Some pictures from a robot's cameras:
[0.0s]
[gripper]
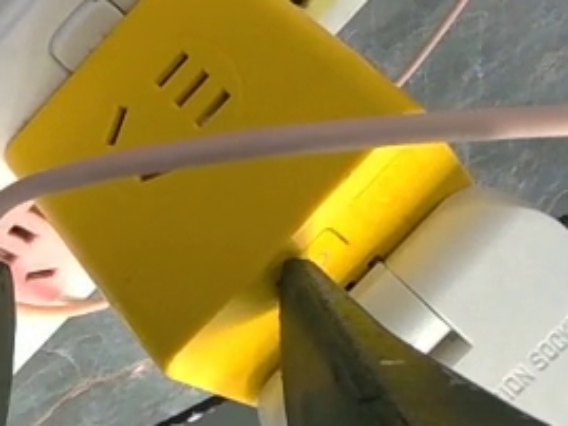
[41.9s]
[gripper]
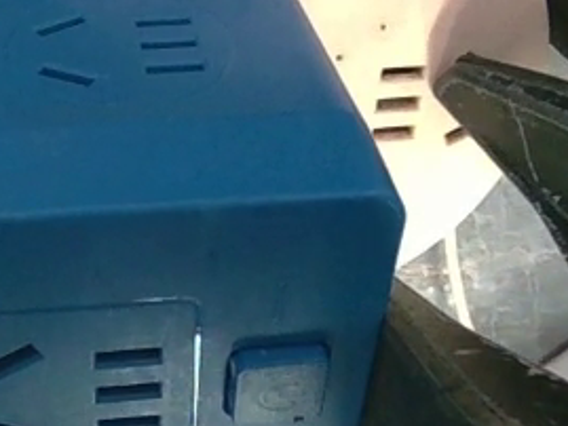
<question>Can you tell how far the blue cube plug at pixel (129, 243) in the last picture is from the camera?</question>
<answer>The depth is 10 cm.</answer>
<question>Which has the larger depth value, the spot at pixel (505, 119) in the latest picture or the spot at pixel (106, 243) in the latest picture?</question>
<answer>The spot at pixel (505, 119) in the latest picture, by depth.</answer>
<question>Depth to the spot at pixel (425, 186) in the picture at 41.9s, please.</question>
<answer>The camera is 18 cm from the spot at pixel (425, 186) in the picture at 41.9s.</answer>
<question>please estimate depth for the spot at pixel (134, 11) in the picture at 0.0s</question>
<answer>Depth: 17 cm.</answer>
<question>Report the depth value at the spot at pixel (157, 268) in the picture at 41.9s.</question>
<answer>10 cm from the camera.</answer>
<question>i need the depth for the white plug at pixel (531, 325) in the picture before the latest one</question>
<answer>I'd say 16 cm.</answer>
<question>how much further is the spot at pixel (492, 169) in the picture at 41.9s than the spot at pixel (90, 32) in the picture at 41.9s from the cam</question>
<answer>Estimated 6 cm.</answer>
